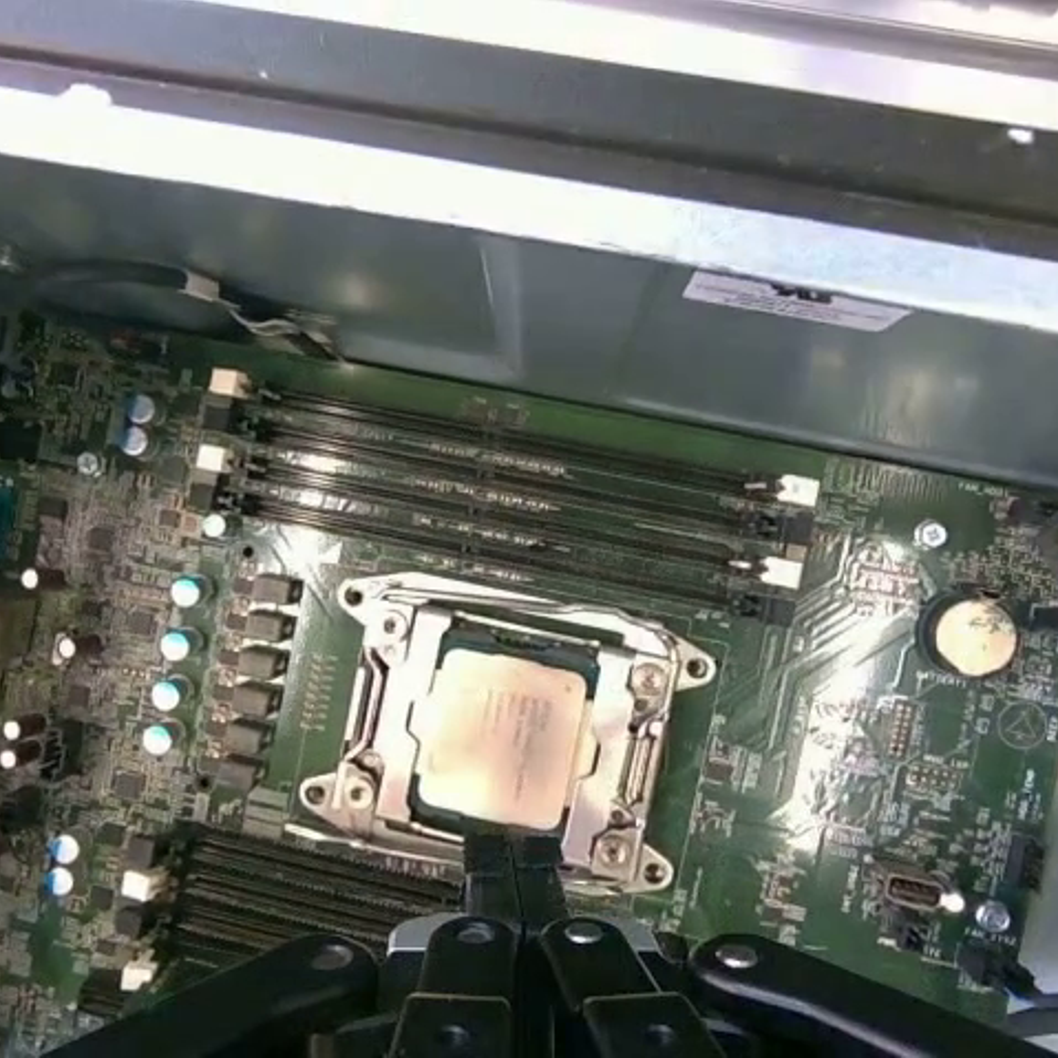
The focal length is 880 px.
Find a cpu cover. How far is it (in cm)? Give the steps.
Position in the image: (389, 710)
Endpoints: (350, 703), (656, 760)
Span in the image = √((656 - 350)² + (760 - 703)²) = 311 px
True span ≈ 8.2 cm
Distance = focal length · true span / span in the image = 880 · 8.2 / 311 = 23.2 cm
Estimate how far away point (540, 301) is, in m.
0.155
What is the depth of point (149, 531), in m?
0.247
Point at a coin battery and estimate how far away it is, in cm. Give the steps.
Position in the image: (968, 635)
Endpoints: (954, 675), (982, 591)
Span in the image = √((982 - 954)² + (675 - 591)²) = 89 px
True span ≈ 2.2 cm
Distance = focal length · true span / span in the image = 880 · 2.2 / 89 = 21.8 cm
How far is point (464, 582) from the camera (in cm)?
23.7
